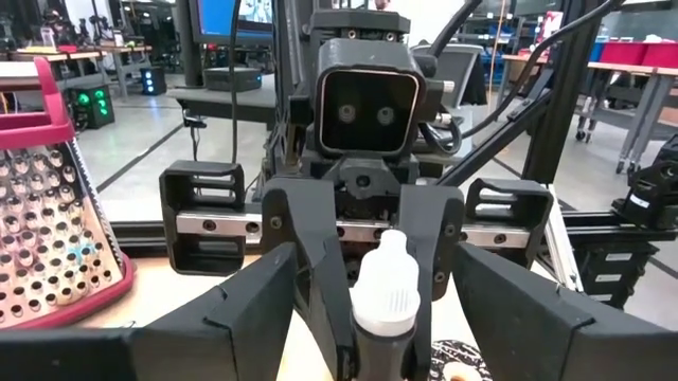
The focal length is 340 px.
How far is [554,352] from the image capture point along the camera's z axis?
6.3 centimetres

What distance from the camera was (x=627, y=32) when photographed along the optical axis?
367.4 cm

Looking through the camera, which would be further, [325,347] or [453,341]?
[453,341]

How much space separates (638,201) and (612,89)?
3908 mm

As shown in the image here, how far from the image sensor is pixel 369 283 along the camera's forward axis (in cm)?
9.2

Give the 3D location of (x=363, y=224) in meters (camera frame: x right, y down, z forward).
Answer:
(0.011, 0.015, 0.167)

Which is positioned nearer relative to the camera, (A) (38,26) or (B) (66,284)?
(B) (66,284)

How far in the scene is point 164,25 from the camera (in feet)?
15.534

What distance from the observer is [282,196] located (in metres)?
0.145

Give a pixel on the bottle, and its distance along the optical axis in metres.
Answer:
[387, 296], 0.089 metres

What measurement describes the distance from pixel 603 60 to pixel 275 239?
4122mm

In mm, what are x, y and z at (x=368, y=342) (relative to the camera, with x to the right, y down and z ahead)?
(7, 39, 89)

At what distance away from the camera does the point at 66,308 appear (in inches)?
13.44

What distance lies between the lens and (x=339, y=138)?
0.575 feet

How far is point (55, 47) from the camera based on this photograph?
12.079 feet

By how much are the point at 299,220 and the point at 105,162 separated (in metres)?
3.390

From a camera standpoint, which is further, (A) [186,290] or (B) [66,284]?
(A) [186,290]

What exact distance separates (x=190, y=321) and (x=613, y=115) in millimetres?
4502
